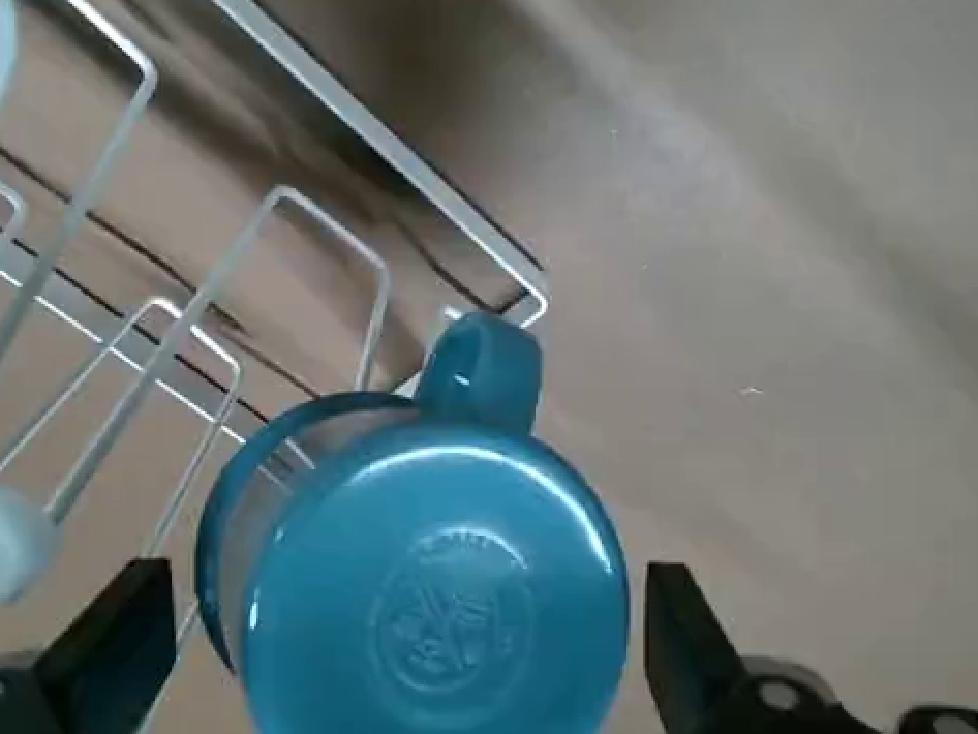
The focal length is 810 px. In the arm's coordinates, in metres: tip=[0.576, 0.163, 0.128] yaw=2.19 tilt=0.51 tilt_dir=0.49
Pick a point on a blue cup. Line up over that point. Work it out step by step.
Blue cup: at (414, 577)
Spot straight below the gripper: (465, 236)
Error right in the picture ≈ 0.003 m
Error up in the picture ≈ 0.027 m, after correcting for the viewing angle (in raw pixels, the point is below the landing spot)
Picture right, in the arm's axes = (cos(yaw), sin(yaw)) = (cos(2.19), sin(2.19)) = (-0.580, 0.814)
Picture up, in the arm's axes = (-sin(yaw), cos(yaw)) = (-0.814, -0.580)
Move = error right × picture right + error up × picture up = 0.003 × (-0.580, 0.814) + 0.027 × (-0.814, -0.580) = (-0.024, -0.013) m
Goal = tip + move = (0.576, 0.163) + (-0.024, -0.013) = (0.552, 0.150) m
Distance to move = √((-0.024)² + (-0.013)²) = 0.027 m
Lined up before the move (within 0.02 m)? 0.027 ≥ 0.02, so no
